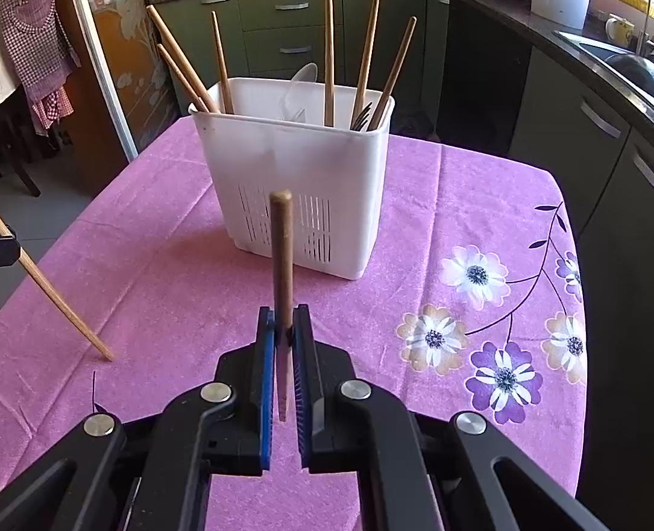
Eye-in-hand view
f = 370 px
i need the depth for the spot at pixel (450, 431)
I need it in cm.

7.5 centimeters.

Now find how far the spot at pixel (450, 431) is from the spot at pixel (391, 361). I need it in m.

0.220 meters.

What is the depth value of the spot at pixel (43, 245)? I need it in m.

1.331 meters.

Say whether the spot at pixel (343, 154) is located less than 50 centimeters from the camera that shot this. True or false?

True.

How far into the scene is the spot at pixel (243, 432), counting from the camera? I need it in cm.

7.5 centimeters.

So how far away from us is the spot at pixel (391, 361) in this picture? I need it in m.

0.289 meters.

